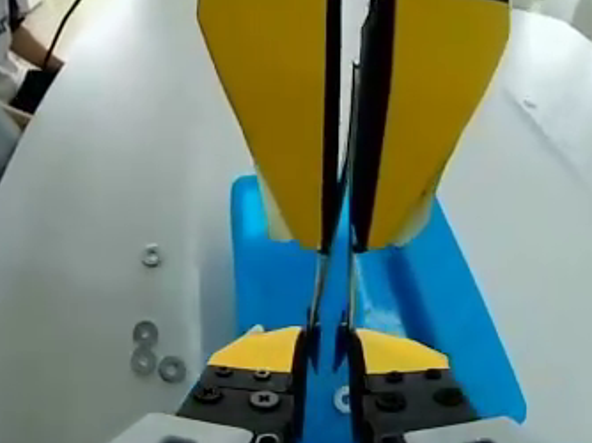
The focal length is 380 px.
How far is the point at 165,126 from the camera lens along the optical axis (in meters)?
0.32

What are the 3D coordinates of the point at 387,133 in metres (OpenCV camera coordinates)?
(0.015, -0.014, 0.058)

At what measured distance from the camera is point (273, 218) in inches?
2.64

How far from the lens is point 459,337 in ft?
0.60

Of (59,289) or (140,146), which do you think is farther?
(140,146)

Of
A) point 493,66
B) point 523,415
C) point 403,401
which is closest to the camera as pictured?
point 493,66

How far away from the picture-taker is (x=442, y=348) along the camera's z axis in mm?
200

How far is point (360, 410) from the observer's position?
0.08 m

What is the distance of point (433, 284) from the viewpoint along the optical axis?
0.692 ft

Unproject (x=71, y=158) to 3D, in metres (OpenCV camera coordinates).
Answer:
(-0.197, -0.046, 0.282)

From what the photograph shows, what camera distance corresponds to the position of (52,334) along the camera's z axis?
0.622 ft

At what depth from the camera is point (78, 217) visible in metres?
0.25

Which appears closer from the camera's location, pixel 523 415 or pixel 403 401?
pixel 403 401

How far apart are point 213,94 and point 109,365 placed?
272 mm

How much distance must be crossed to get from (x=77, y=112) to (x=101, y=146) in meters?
0.07

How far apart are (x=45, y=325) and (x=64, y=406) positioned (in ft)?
0.18

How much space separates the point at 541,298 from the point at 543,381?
0.07 meters

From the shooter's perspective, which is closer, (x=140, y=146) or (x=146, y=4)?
(x=140, y=146)

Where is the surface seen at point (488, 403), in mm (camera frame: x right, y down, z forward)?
(92, 96, 155)

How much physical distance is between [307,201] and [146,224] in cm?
21.6

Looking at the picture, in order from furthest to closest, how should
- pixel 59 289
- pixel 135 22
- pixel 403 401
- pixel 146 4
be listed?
pixel 146 4 → pixel 135 22 → pixel 59 289 → pixel 403 401

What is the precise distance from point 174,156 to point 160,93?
103 mm

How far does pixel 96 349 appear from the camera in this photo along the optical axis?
19.0 cm
